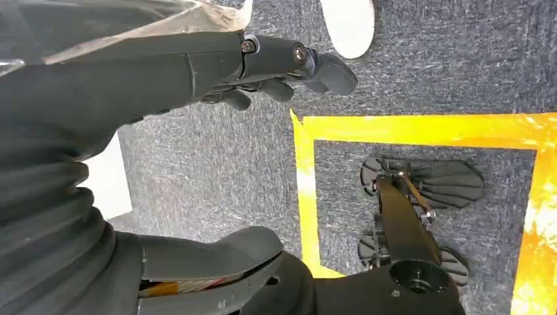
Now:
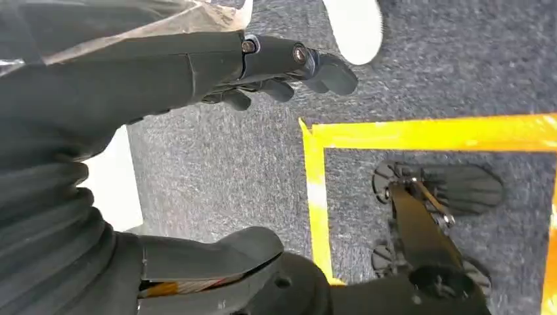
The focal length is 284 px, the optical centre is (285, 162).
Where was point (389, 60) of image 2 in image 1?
[380, 54]
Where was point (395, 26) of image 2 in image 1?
[387, 21]
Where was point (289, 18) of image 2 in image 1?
[282, 7]
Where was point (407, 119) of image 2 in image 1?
[396, 114]
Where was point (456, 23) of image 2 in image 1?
[447, 21]
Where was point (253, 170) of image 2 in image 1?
[243, 160]
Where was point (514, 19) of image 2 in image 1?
[502, 19]
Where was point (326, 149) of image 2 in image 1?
[316, 141]
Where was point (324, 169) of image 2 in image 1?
[314, 161]
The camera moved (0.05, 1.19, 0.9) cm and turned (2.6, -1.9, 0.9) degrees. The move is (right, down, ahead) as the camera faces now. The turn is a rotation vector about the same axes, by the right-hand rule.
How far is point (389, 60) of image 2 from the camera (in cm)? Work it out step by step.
In image 1: (380, 54)
Lens distortion: small
Corrected for the turn = (380, 54) rotated by (-2.6, 1.9, -0.9) degrees = (387, 66)
Shift in y = 66 - 60 = 6 px, too small to triangulate
Depth by eye: about 63.8 cm
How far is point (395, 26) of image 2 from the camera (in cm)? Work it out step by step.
In image 1: (387, 21)
Lens distortion: small
Corrected for the turn = (387, 21) rotated by (-2.6, 1.9, -0.9) degrees = (393, 33)
Shift in y = 33 - 26 = 7 px, too small to triangulate
Depth by eye: about 61.2 cm
